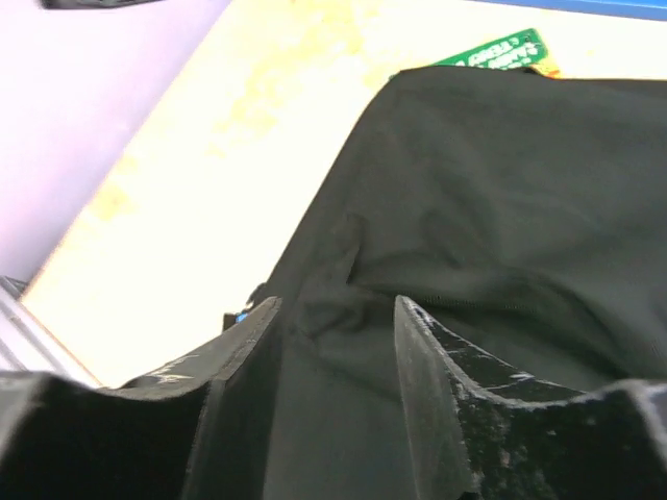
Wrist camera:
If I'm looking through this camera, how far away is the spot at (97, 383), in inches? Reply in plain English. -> From where the picture was taken, the spot at (97, 383) is about 15.1 inches away.
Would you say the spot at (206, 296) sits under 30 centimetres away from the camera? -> No.
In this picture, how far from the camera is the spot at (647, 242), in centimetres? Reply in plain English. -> Relative to the camera, the spot at (647, 242) sits at a depth of 20.0 centimetres.
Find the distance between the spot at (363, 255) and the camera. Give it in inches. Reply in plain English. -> The camera sees the spot at (363, 255) at a depth of 10.0 inches.
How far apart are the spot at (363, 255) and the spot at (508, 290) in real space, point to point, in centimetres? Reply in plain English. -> The 3D distance between the spot at (363, 255) and the spot at (508, 290) comes to 8.6 centimetres.
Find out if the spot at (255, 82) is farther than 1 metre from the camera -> No.
